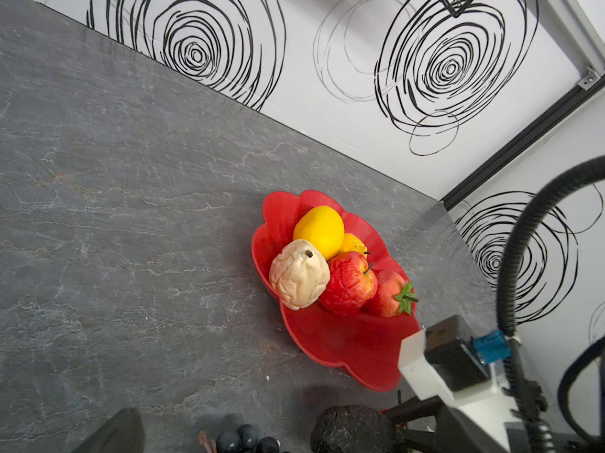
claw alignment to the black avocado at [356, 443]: Right 5.3 cm, then down 16.1 cm
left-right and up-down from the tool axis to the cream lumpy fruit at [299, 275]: Right 1.2 cm, then down 8.5 cm
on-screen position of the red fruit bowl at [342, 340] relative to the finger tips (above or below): Above
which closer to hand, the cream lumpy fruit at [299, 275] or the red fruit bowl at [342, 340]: The cream lumpy fruit
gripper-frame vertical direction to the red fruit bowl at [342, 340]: Down
